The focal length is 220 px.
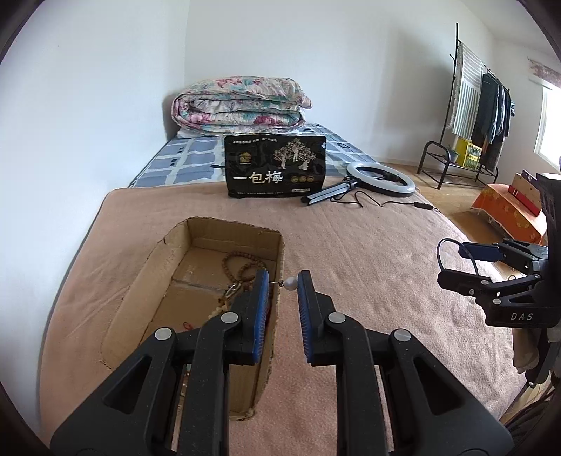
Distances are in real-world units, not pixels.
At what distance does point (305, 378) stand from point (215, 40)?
5.783 feet

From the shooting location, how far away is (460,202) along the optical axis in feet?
4.660

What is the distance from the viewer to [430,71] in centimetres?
138.6

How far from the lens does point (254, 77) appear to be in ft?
3.130

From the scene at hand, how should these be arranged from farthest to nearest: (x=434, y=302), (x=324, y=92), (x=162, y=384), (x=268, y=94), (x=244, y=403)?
(x=324, y=92) → (x=268, y=94) → (x=434, y=302) → (x=244, y=403) → (x=162, y=384)

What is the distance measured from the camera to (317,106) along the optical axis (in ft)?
5.014

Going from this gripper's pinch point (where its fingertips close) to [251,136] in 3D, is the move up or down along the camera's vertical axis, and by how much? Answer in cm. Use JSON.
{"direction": "up", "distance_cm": 21.8}

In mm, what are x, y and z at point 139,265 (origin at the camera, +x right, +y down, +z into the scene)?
(-244, 77, 308)

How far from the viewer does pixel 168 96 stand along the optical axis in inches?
36.10

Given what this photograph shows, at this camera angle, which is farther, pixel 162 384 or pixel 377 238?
pixel 377 238

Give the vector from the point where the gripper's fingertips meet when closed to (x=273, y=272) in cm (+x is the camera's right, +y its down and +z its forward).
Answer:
(-1.2, 4.4, 19.7)

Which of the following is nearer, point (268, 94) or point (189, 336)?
point (189, 336)

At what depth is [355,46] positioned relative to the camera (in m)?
1.248

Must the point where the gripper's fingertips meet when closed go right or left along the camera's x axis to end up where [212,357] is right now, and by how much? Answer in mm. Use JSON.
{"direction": "left", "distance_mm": 22}

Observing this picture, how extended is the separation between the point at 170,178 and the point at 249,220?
35.1cm

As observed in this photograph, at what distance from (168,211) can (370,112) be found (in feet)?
6.005

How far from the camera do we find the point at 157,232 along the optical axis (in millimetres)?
384

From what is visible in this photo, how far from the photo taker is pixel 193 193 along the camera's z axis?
50.9 centimetres

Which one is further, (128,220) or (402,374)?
(128,220)

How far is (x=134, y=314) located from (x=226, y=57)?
1.607 meters

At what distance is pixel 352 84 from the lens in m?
1.453

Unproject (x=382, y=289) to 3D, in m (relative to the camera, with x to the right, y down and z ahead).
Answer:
(0.165, 0.111, 0.315)

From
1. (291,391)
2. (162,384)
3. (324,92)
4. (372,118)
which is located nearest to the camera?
(162,384)

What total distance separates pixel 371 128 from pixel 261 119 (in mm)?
1171

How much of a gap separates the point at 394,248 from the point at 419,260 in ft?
0.203

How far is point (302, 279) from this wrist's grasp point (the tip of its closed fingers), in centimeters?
2.4

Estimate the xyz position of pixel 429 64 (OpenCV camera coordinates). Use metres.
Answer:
(1.492, -1.579, 1.345)
